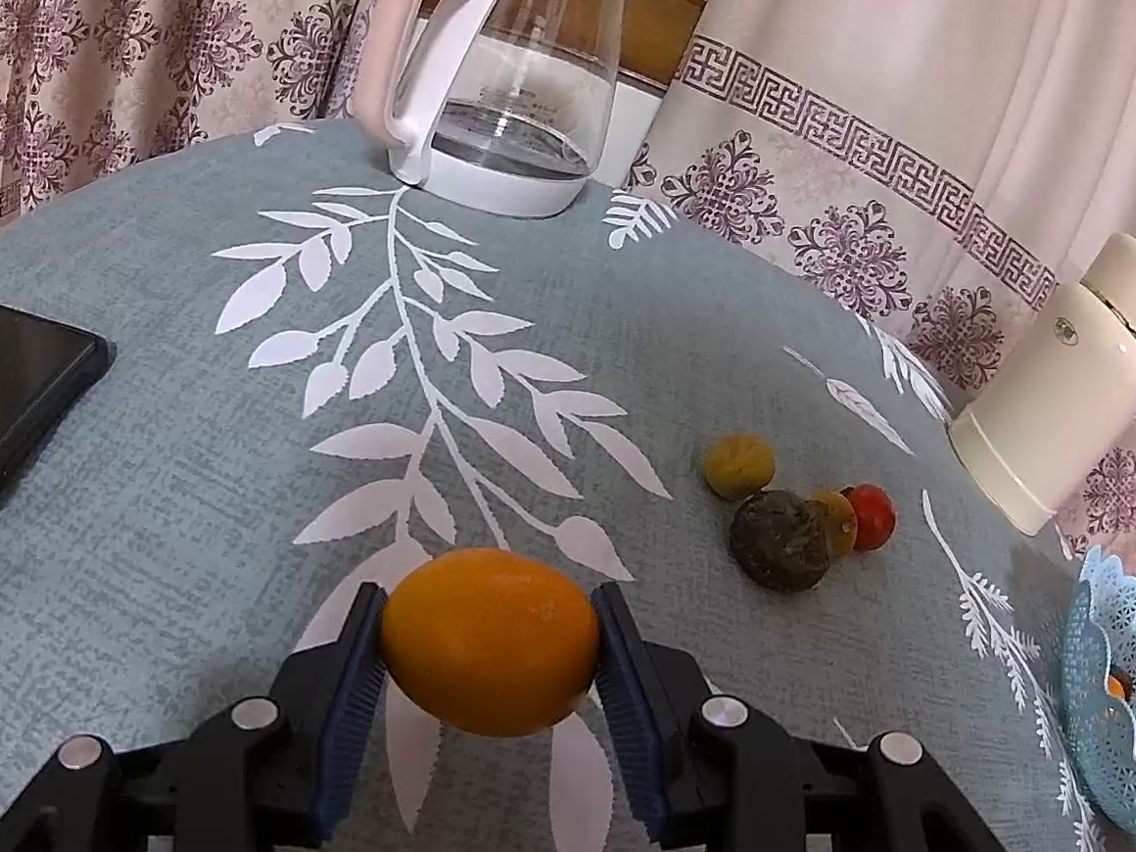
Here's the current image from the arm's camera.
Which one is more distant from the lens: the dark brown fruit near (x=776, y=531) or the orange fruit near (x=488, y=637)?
the dark brown fruit
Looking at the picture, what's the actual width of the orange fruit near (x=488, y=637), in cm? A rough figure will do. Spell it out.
four centimetres
